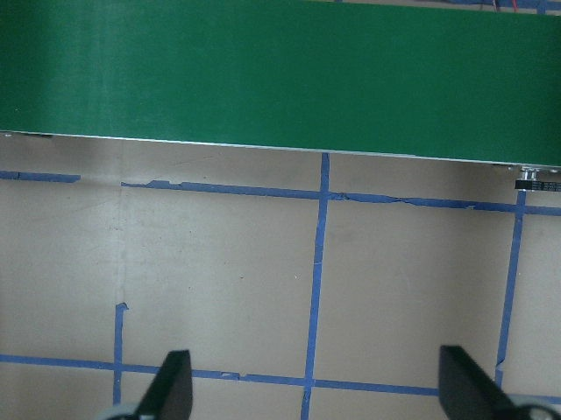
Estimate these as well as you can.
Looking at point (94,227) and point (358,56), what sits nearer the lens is point (358,56).
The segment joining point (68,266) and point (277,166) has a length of 0.298m.
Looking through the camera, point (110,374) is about 0.534m away.
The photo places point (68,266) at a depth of 0.522m.
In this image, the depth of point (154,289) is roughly 0.521m.
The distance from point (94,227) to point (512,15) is 0.532m.
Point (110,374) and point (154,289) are 0.133m apart.
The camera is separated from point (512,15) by 0.406m.
